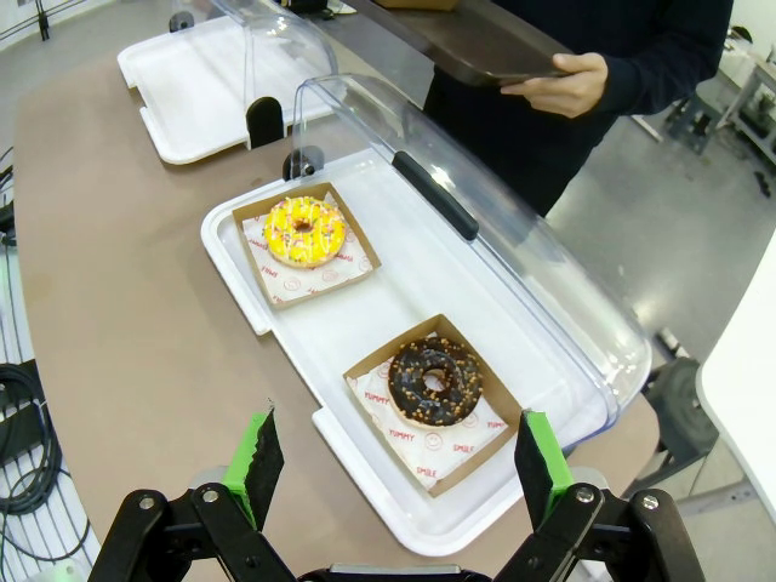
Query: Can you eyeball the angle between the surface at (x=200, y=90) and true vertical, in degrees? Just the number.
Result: 90
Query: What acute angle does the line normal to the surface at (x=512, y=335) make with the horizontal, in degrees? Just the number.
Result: 90
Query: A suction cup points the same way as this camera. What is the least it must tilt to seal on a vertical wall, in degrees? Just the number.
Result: 57
